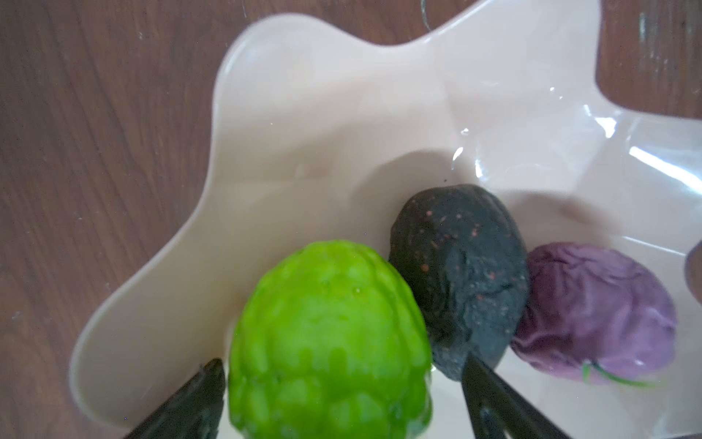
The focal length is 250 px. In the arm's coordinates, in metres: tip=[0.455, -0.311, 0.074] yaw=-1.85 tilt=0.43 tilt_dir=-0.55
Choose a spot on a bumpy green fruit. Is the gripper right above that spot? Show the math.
Bumpy green fruit: pixel (330, 323)
Going straight down, the gripper lands at: (344, 368)
Gap right in the image ≈ -0.006 m
Gap up in the image ≈ 0.023 m
Image right, in the arm's axes = (cos(yaw), sin(yaw)) = (cos(-1.85), sin(-1.85)) = (-0.276, -0.961)
Image up, in the arm's axes = (-sin(yaw), cos(yaw)) = (0.961, -0.276)
Move = gap right × image right + gap up × image up = -0.006 × (-0.276, -0.961) + 0.023 × (0.961, -0.276) = (0.024, -0.001) m
New position = tip + move = (0.455, -0.311) + (0.024, -0.001) = (0.479, -0.312) m
Distance to move = √(0.024² + (-0.001)²) = 0.024 m
Lined up (within 0.02 m)? 0.024 ≥ 0.02, so no
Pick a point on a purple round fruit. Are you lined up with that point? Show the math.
Purple round fruit: pixel (596, 319)
Going straight down, the gripper lands at: (344, 368)
Gap right in the image ≈ 0.103 m
Gap up in the image ≈ 0.015 m
Image right, in the arm's axes = (cos(yaw), sin(yaw)) = (cos(-1.85), sin(-1.85)) = (-0.276, -0.961)
Image up, in the arm's axes = (-sin(yaw), cos(yaw)) = (0.961, -0.276)
Move = gap right × image right + gap up × image up = 0.103 × (-0.276, -0.961) + 0.015 × (0.961, -0.276) = (-0.014, -0.103) m
New position = tip + move = (0.455, -0.311) + (-0.014, -0.103) = (0.441, -0.414) m
Distance to move = √((-0.014)² + (-0.103)²) = 0.104 m
Lined up (within 0.02 m)? 0.104 ≥ 0.02, so no
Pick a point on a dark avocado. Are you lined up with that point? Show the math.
Dark avocado: pixel (459, 273)
Going straight down, the gripper lands at: (344, 368)
Gap right in the image ≈ 0.047 m
Gap up in the image ≈ 0.032 m
Image right, in the arm's axes = (cos(yaw), sin(yaw)) = (cos(-1.85), sin(-1.85)) = (-0.276, -0.961)
Image up, in the arm's axes = (-sin(yaw), cos(yaw)) = (0.961, -0.276)
Move = gap right × image right + gap up × image up = 0.047 × (-0.276, -0.961) + 0.032 × (0.961, -0.276) = (0.018, -0.054) m
New position = tip + move = (0.455, -0.311) + (0.018, -0.054) = (0.473, -0.365) m
Distance to move = √(0.018² + (-0.054)²) = 0.057 m
Lined up (within 0.02 m)? 0.057 ≥ 0.02, so no
